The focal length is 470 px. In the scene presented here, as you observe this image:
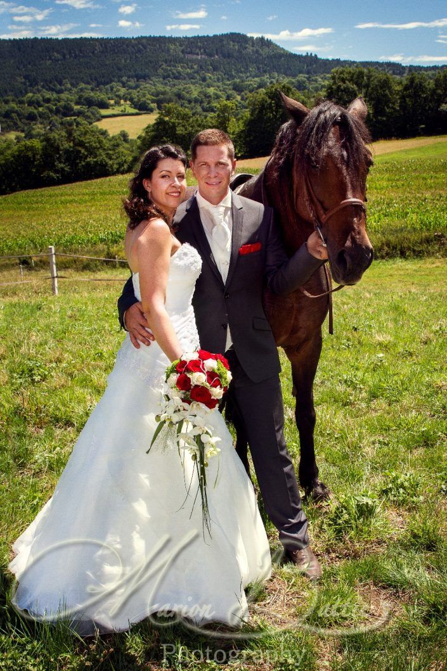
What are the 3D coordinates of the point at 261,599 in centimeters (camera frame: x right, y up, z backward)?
(23, -158, -283)

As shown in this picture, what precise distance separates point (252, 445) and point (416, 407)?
2850 millimetres

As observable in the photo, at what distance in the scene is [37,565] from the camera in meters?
2.61

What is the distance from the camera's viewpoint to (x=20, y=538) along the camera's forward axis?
301 centimetres

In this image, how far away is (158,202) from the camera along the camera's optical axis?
281 centimetres

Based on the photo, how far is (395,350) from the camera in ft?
22.7

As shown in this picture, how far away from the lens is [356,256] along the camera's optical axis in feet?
7.96

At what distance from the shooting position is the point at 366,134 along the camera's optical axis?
9.23 ft

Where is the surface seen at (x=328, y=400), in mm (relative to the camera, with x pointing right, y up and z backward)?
(1211, -756, -5477)

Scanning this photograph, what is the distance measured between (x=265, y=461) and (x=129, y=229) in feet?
5.52

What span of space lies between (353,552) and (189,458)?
1.38 metres

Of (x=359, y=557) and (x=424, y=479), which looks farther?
(x=424, y=479)

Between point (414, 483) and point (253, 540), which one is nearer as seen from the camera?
point (253, 540)

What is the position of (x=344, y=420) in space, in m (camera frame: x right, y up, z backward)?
(1.25, -0.88, -4.89)

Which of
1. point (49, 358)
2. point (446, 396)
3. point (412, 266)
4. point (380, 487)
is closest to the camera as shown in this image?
point (380, 487)

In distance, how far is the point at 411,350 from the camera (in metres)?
6.82

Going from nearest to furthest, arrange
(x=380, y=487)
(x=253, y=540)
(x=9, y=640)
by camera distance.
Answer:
(x=9, y=640) < (x=253, y=540) < (x=380, y=487)

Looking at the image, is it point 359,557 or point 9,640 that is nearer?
point 9,640

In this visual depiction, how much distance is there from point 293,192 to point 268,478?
185 centimetres

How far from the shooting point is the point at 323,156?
2.63 meters

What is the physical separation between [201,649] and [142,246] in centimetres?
217

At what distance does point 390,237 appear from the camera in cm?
1881

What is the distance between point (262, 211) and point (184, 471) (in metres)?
1.70
